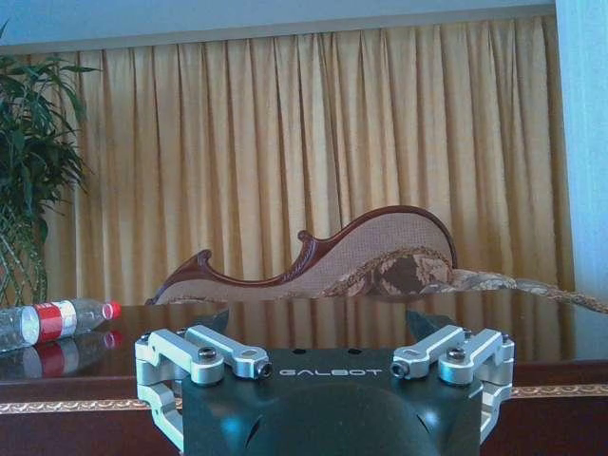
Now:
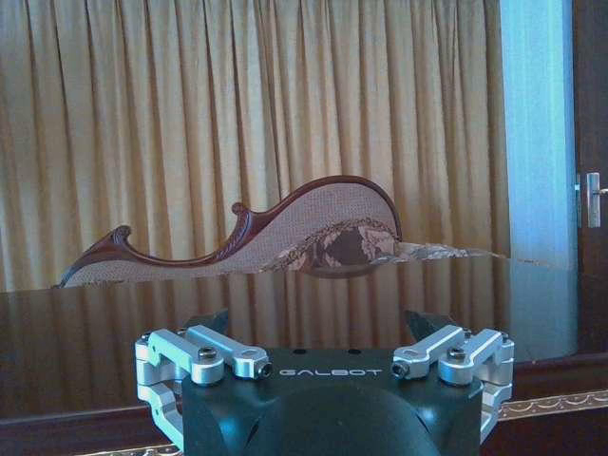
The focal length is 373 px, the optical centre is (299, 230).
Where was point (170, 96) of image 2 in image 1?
[244, 135]
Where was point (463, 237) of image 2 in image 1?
[524, 263]
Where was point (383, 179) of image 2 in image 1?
[440, 207]
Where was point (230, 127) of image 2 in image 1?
[296, 161]
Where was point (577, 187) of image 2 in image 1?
out of view
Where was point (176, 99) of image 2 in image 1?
[249, 137]
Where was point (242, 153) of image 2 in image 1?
[307, 184]
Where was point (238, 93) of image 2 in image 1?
[304, 130]
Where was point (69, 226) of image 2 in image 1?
[158, 248]
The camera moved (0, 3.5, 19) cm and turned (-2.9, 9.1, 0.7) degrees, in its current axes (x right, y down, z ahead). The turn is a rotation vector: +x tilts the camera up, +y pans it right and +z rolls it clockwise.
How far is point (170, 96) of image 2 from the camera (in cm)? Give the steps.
In image 1: (244, 135)
Lens distortion: small
Without the rotation = (244, 135) rotated by (2.9, -9.1, -0.7) degrees = (179, 112)
Disparity in y = 112 - 96 = 16 px
Pixels from centre = 112 - 230 = -118 px
Depth = (focal length * move down - pixels from centre * move ahead) / disparity = (373 * 3.5 - (-118) * 19) / 16 = (1305.5 - (-2242)) / 16 = 3547.5 / 16 = 221.7 cm
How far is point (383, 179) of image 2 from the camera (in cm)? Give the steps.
In image 1: (440, 207)
Lens distortion: small
Without the rotation = (440, 207) rotated by (2.9, -9.1, -0.7) degrees = (376, 188)
Disparity in y = 188 - 179 = 9 px, too small to triangulate
Estimated depth ~ 239.1 cm
